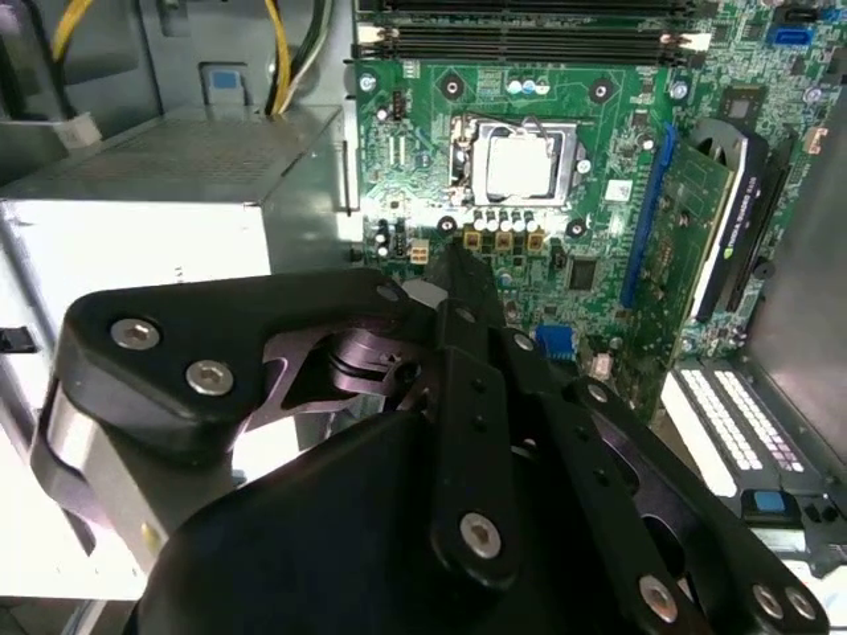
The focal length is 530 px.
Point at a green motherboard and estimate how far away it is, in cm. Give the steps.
Pixel: (543, 138)
Opposite edges: (361, 209), (794, 209)
Apparent size = 794 − 361 = 433 px
Physical size ≈ 24.3 cm
Depth = focal length × physical size ÷ apparent size = 530 × 24.3 ÷ 433 = 29.7 cm
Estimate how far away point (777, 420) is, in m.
0.295
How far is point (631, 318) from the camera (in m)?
0.310
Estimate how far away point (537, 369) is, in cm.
12.1
